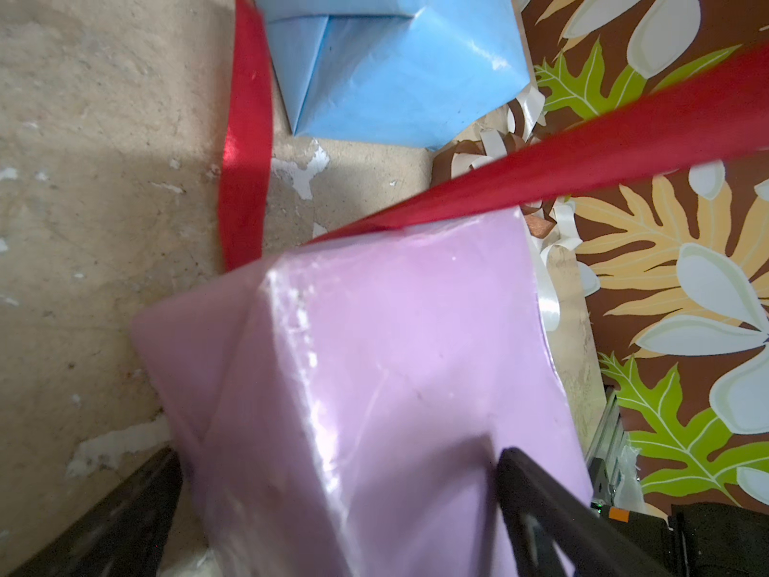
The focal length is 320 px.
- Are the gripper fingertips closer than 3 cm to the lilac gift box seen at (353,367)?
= No
